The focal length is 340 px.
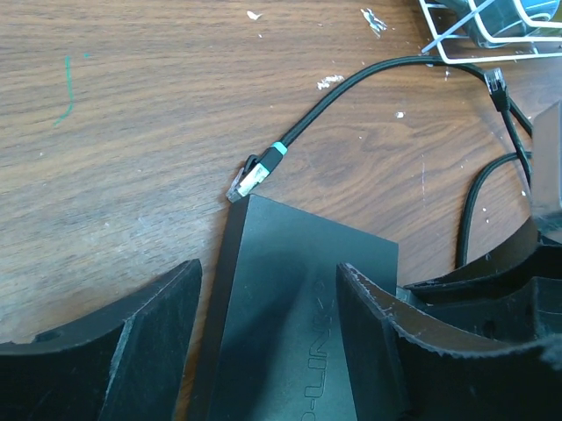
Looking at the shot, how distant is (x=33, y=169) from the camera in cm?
14.0

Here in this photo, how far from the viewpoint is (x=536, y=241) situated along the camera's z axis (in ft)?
0.417

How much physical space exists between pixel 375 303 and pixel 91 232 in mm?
121

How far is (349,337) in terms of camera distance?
12.0 centimetres

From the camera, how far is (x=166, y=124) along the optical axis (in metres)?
0.172

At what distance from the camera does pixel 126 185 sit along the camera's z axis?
0.157 metres

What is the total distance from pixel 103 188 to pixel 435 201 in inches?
9.19

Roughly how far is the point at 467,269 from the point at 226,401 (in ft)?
0.441

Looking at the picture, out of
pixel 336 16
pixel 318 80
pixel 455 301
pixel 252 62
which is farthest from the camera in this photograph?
pixel 336 16

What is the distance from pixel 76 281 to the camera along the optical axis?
139mm

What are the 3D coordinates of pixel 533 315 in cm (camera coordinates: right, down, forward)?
(8.3, 3.4, 11.4)

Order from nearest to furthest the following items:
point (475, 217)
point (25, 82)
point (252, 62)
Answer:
point (25, 82)
point (252, 62)
point (475, 217)

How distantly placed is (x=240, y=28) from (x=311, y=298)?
16.5cm

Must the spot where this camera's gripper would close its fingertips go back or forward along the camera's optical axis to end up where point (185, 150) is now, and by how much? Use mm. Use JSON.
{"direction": "forward", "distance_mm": 27}

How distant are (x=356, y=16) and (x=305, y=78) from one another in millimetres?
90

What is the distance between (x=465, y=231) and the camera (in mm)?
278

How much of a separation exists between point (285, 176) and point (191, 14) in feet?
0.349

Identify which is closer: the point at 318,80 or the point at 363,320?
the point at 363,320

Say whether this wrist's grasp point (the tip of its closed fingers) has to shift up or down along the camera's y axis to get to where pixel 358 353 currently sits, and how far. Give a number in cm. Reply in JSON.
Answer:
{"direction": "down", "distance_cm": 2.0}

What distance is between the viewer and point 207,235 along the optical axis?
171 millimetres

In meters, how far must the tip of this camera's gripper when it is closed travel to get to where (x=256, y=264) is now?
0.009

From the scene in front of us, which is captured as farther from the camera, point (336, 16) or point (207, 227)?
point (336, 16)

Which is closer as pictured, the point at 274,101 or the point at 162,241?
the point at 162,241

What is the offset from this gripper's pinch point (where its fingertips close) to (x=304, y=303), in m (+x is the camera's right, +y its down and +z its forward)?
(0.017, 0.019, 0.015)

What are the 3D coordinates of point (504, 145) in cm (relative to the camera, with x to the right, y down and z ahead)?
(22.4, -7.0, 34.8)

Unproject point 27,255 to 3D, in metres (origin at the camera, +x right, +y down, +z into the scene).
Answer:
(-0.102, 0.017, 0.133)

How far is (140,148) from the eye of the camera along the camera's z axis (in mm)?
163
